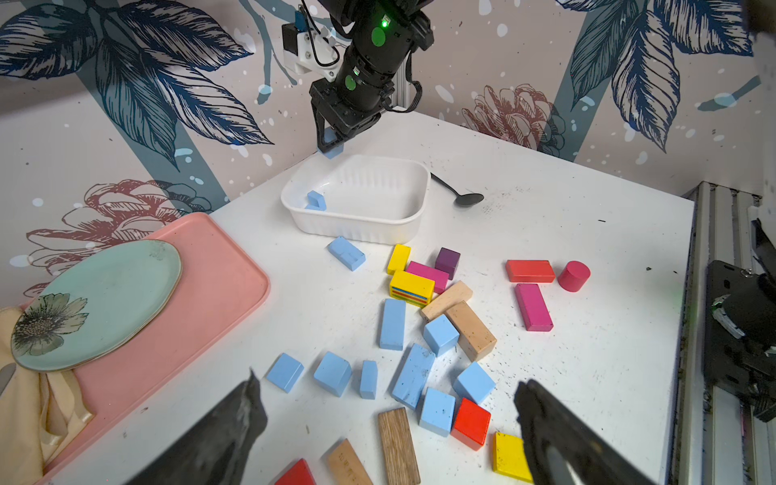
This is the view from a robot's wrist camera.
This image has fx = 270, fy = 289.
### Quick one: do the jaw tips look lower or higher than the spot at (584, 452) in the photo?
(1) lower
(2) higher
(2)

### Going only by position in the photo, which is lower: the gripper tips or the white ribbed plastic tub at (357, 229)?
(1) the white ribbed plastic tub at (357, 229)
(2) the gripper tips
(2)

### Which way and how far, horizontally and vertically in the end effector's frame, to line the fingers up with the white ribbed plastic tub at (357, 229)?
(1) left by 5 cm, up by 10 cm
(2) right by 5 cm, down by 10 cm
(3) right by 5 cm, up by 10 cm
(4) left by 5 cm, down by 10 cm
(4)

